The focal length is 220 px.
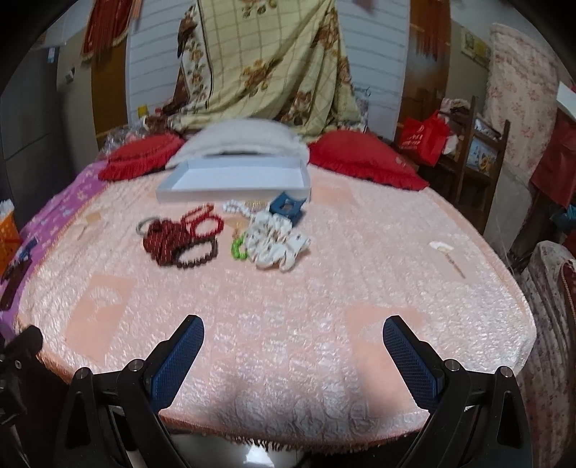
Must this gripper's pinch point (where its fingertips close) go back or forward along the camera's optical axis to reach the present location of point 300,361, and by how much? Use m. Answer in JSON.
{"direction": "forward", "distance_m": 0.074}

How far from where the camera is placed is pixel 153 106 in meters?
0.961

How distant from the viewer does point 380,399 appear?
0.560ft

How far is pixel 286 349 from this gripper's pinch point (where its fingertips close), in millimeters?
102

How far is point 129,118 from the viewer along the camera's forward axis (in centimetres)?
96.3

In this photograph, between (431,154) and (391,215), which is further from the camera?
(431,154)

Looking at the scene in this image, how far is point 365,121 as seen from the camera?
3.637 ft

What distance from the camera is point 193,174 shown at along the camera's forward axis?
543 millimetres

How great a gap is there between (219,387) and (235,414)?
31mm

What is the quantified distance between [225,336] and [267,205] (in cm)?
26.8

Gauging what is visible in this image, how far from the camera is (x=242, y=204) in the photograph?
0.401 meters

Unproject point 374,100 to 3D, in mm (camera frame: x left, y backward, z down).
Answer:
(-521, -1047, -956)

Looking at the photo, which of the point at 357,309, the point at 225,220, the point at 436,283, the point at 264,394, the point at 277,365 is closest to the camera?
the point at 264,394

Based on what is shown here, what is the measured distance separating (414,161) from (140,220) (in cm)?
130.2

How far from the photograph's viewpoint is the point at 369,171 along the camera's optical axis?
1.888 ft

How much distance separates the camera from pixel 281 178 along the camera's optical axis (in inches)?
20.96

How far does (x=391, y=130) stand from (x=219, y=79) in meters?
1.097

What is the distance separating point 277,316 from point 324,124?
3.714 feet

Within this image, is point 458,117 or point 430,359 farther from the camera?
point 458,117

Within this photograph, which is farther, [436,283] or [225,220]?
[225,220]

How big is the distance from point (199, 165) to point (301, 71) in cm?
76.6

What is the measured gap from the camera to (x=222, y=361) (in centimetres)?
19.6

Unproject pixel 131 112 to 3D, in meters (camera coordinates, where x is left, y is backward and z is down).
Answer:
(1.036, -0.942, -0.940)

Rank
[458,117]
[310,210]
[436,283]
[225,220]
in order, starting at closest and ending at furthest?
[436,283] < [225,220] < [310,210] < [458,117]

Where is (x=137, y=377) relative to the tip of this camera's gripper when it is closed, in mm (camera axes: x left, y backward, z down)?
(55, 74, 6)

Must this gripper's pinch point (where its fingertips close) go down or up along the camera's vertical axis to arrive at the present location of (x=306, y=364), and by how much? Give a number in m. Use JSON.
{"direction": "down", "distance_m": 0.071}

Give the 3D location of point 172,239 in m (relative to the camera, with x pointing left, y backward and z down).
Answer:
(0.172, -0.293, -0.024)
